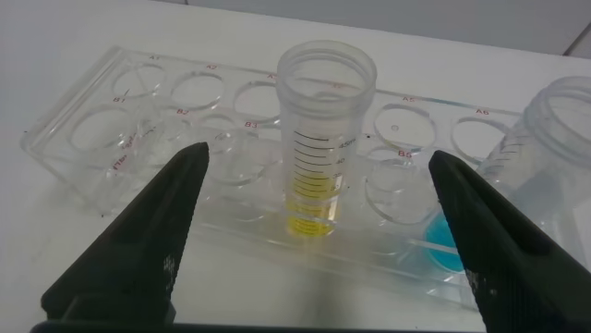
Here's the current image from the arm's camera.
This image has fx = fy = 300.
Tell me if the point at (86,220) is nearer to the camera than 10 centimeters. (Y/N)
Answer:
N.
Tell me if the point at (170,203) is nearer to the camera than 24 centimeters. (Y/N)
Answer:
Y.
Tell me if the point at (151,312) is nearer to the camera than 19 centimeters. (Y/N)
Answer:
Y.
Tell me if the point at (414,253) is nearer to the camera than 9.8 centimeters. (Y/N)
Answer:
N.
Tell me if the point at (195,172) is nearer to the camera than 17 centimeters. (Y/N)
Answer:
Y.
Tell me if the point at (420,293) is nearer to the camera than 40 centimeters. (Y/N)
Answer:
Y.
